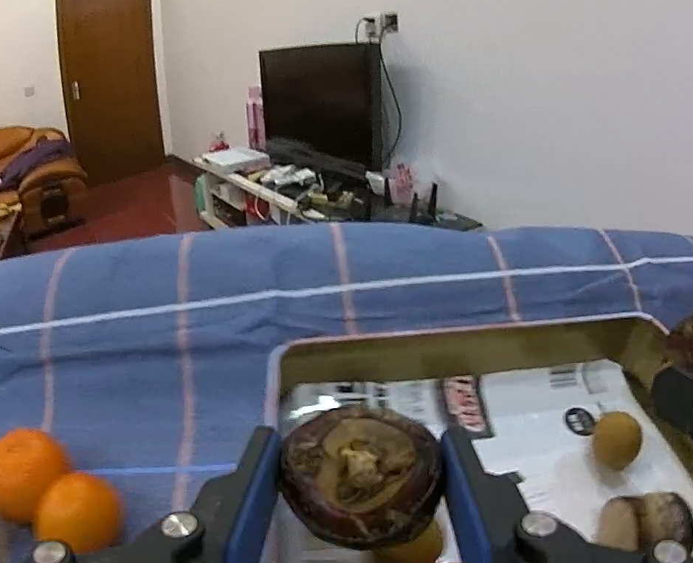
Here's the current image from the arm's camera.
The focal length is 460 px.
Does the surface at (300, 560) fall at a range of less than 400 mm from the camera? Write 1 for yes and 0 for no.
1
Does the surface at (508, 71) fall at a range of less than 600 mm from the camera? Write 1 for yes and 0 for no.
0
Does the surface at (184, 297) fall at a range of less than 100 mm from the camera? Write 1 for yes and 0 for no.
0
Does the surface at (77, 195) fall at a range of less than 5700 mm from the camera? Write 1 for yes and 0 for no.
1
